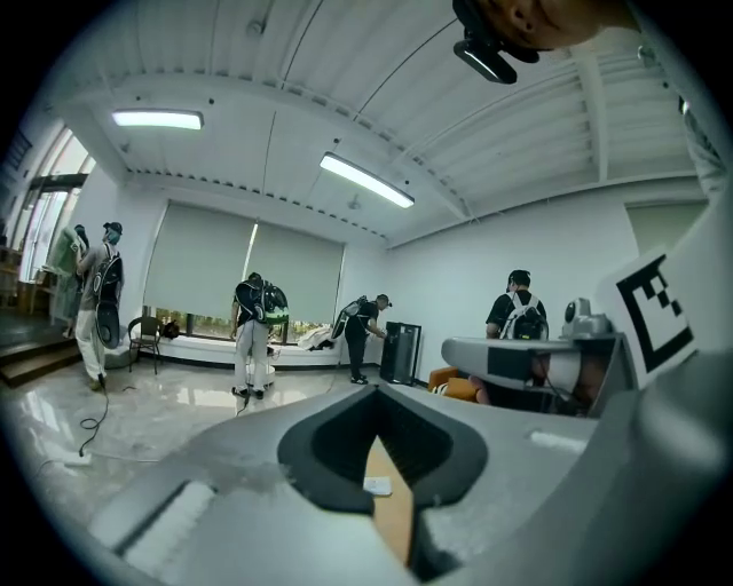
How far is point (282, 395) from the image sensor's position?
177.0 cm

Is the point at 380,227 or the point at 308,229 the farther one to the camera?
the point at 380,227

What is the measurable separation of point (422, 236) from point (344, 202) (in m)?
1.448

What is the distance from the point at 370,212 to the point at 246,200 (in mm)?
2052

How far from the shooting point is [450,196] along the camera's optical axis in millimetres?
1920

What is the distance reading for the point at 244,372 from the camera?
1.570 meters

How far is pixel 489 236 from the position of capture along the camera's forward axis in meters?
1.997

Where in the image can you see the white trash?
[379,486]

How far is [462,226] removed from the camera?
2.358 metres

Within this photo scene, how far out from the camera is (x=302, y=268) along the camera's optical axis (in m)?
2.954

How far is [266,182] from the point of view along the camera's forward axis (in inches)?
79.35

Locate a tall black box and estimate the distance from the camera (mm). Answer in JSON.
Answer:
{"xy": [400, 350], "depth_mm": 2644}

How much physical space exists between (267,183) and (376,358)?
12.217 feet

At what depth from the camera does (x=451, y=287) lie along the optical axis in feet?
7.957

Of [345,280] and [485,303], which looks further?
[345,280]

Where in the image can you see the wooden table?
(393,525)

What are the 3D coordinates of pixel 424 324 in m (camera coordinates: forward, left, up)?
(2.761, -0.858, -0.399)

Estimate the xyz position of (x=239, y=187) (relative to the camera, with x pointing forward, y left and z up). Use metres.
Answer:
(2.051, 2.092, 1.798)

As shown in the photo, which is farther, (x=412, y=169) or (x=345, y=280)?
(x=345, y=280)

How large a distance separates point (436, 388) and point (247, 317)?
85.74 inches
